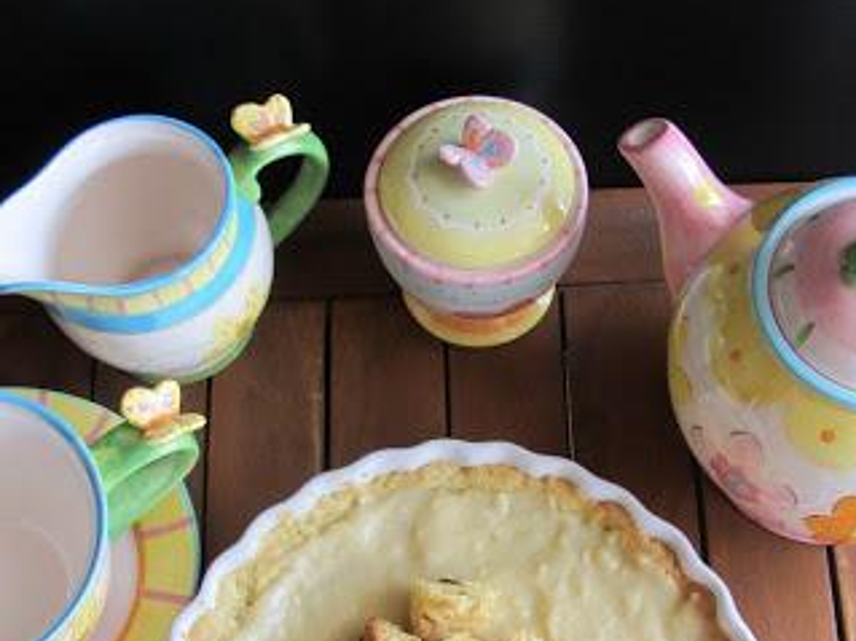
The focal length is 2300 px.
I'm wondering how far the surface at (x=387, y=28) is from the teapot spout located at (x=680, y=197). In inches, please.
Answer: About 6.8in.
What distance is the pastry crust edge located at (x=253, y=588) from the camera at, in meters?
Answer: About 1.004m.
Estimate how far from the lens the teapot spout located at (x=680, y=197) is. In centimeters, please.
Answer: About 99.7cm.
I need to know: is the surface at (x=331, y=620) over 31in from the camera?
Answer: Yes.
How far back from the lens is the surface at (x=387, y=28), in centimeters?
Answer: About 107.3cm.
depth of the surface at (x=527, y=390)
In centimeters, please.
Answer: About 110.9cm.
